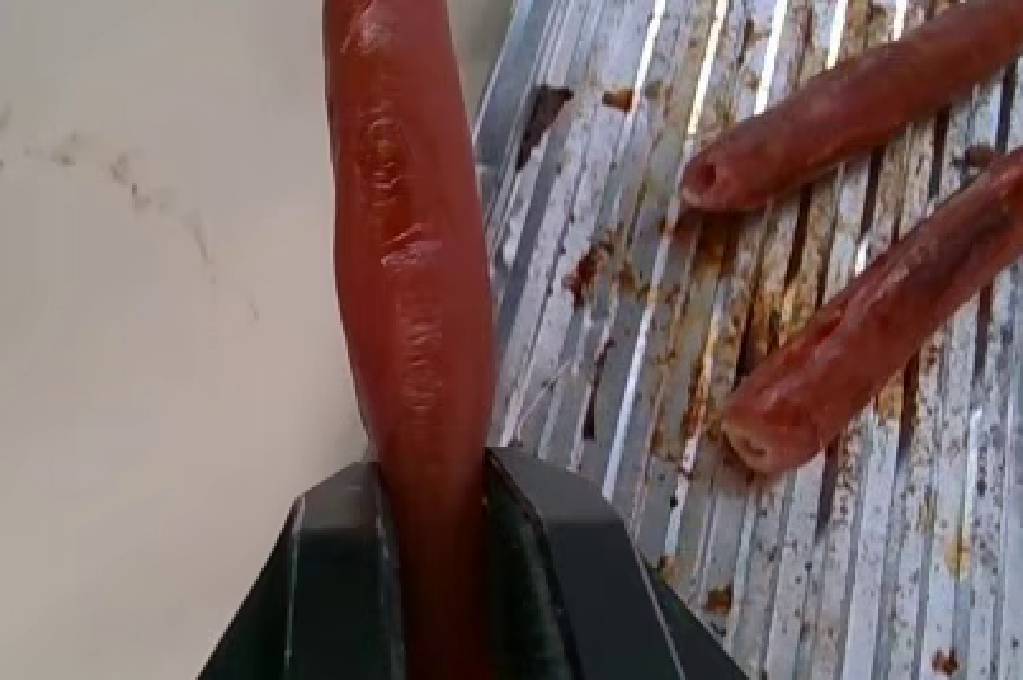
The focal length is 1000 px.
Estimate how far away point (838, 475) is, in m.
0.18
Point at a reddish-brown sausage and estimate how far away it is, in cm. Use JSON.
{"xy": [409, 239], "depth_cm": 9.2}
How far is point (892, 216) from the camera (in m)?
0.20
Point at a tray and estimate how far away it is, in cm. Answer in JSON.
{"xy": [963, 607], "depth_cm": 17.4}
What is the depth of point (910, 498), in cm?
18.0
